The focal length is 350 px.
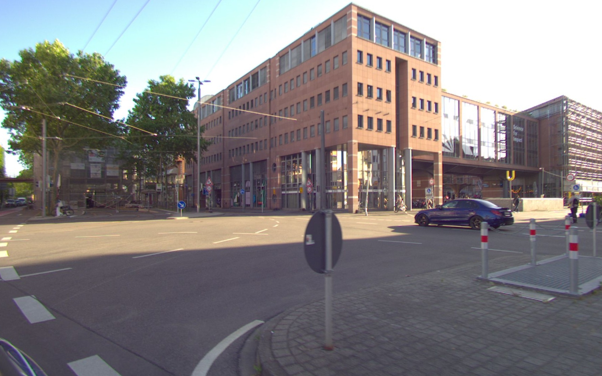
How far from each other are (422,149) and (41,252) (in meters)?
36.1

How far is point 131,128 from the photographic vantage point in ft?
152

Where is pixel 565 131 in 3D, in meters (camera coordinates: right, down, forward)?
(47.99, -9.90, 63.09)

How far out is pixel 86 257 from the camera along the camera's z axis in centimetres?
1438

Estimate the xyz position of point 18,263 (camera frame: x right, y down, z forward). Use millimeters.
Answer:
(-10876, 2829, 13811)

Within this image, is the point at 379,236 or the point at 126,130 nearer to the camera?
the point at 379,236

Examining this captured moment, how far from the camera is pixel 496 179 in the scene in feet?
222

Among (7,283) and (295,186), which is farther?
(295,186)

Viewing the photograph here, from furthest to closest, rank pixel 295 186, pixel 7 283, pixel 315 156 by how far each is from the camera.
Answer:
pixel 295 186
pixel 315 156
pixel 7 283

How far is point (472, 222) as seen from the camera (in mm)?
15927

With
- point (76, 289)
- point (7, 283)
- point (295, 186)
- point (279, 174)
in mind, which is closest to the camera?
point (76, 289)

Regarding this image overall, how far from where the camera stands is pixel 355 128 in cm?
3502

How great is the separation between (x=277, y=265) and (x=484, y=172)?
62212 mm

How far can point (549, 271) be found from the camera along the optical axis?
8.38m

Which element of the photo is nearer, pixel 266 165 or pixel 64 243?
pixel 64 243

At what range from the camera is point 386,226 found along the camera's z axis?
84.3ft

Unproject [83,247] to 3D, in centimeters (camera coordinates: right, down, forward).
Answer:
(-1186, 313, 1951)

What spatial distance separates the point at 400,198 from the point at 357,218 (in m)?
8.73

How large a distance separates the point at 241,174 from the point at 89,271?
147 ft

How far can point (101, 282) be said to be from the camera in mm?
9283

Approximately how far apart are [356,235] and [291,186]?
25.0m

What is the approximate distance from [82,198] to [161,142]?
91.7 ft

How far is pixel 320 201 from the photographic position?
3889cm
